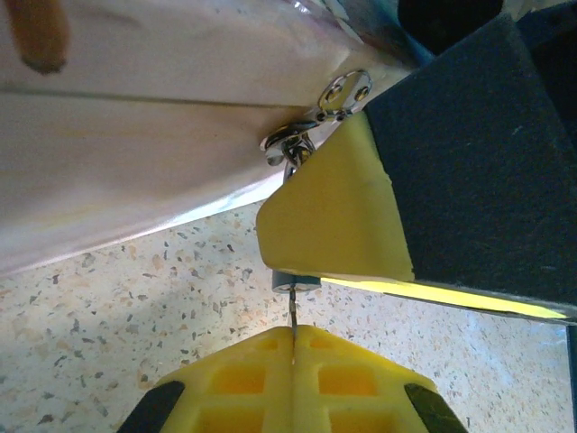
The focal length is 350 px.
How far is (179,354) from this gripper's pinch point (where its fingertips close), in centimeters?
3.8

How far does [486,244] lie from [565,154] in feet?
0.07

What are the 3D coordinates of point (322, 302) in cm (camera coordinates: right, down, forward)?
(1.5, 3.9, 15.8)

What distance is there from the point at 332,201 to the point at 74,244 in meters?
0.07

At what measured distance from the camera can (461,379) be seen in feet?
0.65

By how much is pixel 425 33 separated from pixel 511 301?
0.10 m

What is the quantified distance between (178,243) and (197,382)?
0.07 metres

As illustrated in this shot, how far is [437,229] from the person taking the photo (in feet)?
0.21

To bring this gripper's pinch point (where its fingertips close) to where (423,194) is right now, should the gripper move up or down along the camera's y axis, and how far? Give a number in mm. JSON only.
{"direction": "up", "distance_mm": 38}

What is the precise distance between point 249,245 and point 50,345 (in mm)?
77

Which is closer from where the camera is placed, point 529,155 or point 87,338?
point 529,155

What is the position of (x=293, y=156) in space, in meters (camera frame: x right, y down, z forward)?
(0.001, -0.017, 0.103)

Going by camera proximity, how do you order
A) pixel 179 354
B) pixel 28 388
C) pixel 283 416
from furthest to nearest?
pixel 179 354 > pixel 28 388 > pixel 283 416

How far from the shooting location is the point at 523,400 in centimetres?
23.3

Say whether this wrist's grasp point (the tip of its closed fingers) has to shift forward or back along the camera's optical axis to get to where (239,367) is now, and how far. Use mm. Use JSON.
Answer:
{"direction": "back", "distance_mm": 21}

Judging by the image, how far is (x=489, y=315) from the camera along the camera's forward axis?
26.5 cm

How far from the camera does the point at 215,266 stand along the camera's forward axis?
0.431ft

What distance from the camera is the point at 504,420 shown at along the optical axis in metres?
0.20

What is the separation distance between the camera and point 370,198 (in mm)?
71

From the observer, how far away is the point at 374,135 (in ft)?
0.24

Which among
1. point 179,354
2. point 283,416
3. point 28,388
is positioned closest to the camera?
point 283,416

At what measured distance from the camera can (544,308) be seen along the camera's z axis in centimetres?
7.0

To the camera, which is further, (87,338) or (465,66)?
(87,338)

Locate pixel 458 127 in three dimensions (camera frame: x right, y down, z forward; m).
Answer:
(0.033, -0.017, 0.068)

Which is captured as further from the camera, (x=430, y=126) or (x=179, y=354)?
(x=179, y=354)

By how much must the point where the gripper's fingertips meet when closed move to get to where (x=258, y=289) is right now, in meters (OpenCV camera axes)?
(-0.013, -0.005, 0.046)
